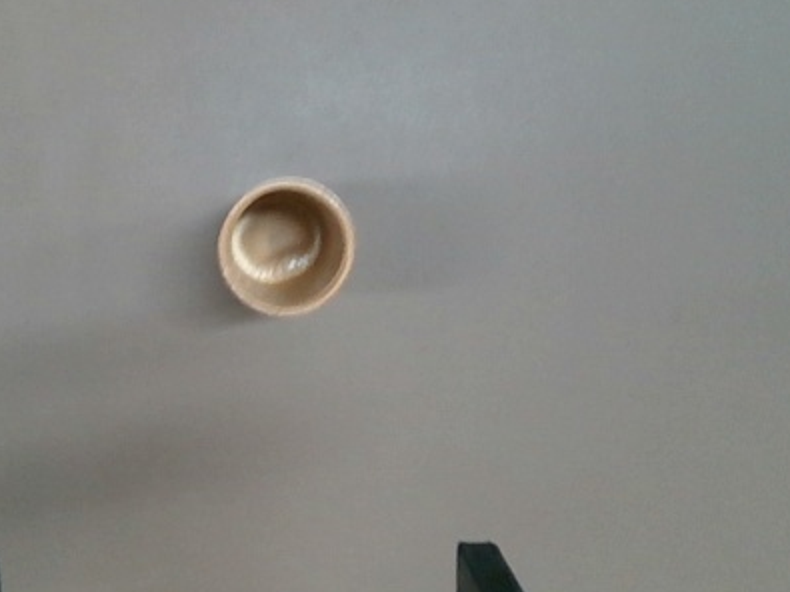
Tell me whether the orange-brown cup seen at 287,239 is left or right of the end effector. right
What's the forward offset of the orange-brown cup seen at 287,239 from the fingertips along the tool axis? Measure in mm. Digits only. 408
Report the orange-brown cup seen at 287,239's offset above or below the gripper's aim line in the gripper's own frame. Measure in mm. up 41
